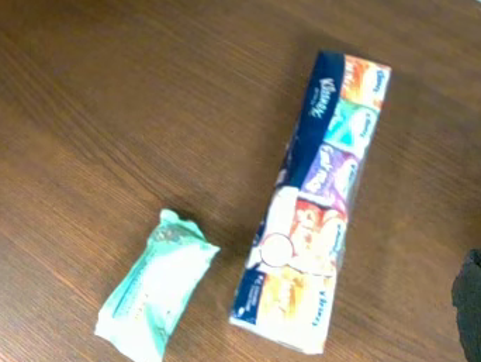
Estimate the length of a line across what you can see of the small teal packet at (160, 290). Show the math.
Actual size ≈ 5.7 cm
Opposite edges: (128, 273), (186, 305)
Size in the image = √((186 - 128)² + (305 - 273)²) = 66 px
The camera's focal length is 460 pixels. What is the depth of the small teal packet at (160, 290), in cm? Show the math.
Depth = focal length · actual size / size in the image = 460 · 5.7 / 66 = 39.7 cm
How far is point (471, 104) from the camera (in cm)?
49.4
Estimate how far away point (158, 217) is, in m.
0.439
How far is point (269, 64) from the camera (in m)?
0.518
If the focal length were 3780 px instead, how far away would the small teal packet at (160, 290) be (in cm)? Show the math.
Depth = focal length · actual size / size in the image = 3780 · 5.7 / 66 = 326.5 cm
